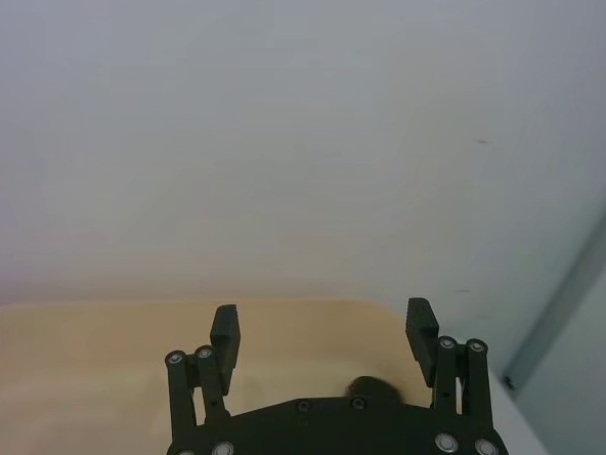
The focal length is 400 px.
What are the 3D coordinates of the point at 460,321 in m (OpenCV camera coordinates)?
(0.188, 0.112, 0.478)

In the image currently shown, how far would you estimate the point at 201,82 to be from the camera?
0.282 m

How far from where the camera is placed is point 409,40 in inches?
10.88

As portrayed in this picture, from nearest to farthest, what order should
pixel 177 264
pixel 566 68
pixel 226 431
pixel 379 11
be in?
pixel 226 431 → pixel 379 11 → pixel 566 68 → pixel 177 264

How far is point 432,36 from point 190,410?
0.272m

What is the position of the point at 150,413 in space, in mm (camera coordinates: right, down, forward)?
(-120, 147, 318)

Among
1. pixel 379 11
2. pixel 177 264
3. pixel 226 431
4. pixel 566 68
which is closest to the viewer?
pixel 226 431

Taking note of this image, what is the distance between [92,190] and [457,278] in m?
0.362

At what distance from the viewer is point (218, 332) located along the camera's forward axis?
157 mm

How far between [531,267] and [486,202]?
0.126m

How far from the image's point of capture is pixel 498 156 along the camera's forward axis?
1.127 feet

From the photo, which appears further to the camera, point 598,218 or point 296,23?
point 598,218

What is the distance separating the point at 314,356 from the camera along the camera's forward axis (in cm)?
38.8

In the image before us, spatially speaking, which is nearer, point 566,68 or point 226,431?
point 226,431

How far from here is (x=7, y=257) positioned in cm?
33.5

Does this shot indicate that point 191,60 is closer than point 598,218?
Yes

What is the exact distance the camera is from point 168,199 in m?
0.333

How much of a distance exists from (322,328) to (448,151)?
0.197m

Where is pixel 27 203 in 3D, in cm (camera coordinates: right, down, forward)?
(-21.5, -1.9, 31.4)

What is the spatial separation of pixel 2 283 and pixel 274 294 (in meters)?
0.239

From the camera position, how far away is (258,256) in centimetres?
38.4

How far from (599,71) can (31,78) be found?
16.12 inches

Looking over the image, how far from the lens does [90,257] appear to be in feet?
1.156
